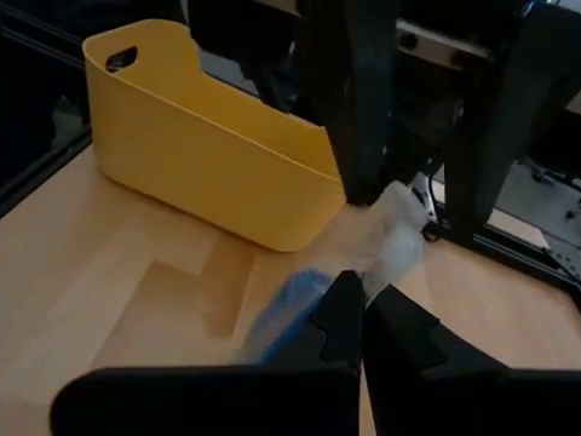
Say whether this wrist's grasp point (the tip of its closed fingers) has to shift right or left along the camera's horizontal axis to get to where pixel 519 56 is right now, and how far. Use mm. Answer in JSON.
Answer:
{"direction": "right", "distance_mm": 53}

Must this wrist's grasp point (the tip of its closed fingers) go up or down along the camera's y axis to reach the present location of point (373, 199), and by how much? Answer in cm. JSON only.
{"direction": "up", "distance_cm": 2.4}

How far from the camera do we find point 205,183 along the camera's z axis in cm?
36.8

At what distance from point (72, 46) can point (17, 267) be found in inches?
14.64

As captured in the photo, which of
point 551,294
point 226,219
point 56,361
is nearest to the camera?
point 56,361

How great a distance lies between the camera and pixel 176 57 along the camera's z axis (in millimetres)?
471

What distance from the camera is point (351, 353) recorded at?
6.1 centimetres

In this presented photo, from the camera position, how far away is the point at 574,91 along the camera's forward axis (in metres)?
0.12

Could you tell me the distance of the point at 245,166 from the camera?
0.34 meters

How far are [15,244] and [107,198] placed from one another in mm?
88

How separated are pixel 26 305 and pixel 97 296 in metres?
0.04

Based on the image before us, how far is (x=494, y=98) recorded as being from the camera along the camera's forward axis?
0.12m

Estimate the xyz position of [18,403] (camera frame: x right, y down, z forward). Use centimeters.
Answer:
(-16.0, 11.0, 24.3)

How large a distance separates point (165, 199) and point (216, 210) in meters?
0.05

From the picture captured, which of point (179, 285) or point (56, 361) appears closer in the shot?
point (56, 361)

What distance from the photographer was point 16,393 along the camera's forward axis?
0.25m

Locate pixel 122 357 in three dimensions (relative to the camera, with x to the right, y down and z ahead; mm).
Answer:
(-117, 98, 284)

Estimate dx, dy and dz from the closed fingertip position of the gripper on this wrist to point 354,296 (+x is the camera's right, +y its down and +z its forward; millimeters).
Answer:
(-6, -2, -22)

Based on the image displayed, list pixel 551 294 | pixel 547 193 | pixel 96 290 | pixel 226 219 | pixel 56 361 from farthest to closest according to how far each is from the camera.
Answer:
pixel 547 193 > pixel 551 294 > pixel 226 219 > pixel 96 290 > pixel 56 361

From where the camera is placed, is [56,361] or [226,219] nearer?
[56,361]

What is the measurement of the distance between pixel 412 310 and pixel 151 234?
1.100ft

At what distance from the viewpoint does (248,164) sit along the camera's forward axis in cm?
34.0

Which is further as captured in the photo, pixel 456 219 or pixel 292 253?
pixel 292 253

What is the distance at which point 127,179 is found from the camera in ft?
1.28

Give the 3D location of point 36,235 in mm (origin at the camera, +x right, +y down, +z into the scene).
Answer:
(-204, 14, 331)

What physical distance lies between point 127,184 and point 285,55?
0.28 m

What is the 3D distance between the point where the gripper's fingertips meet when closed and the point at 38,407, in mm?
239
